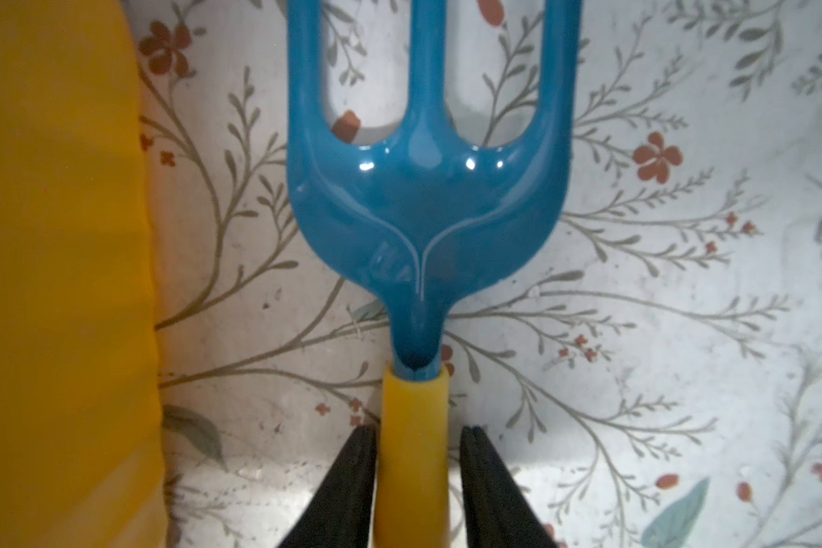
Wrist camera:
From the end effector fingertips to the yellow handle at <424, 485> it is 0.013 m.
